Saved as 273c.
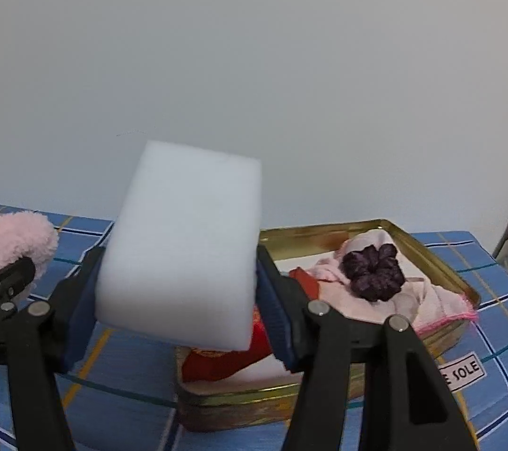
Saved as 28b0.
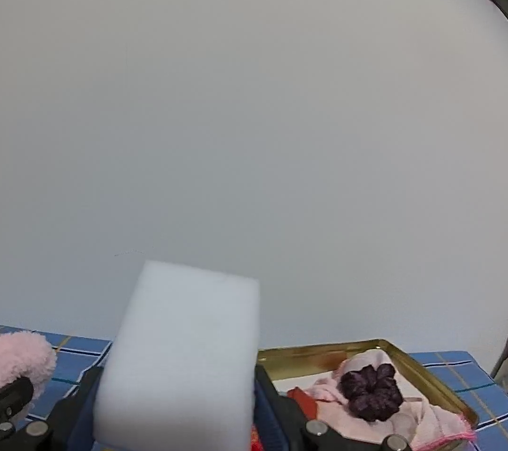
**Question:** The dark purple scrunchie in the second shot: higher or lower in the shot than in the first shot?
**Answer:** Lower

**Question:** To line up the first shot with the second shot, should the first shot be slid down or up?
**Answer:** Down

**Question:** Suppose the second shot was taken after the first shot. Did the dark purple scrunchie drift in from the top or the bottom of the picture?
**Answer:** The top

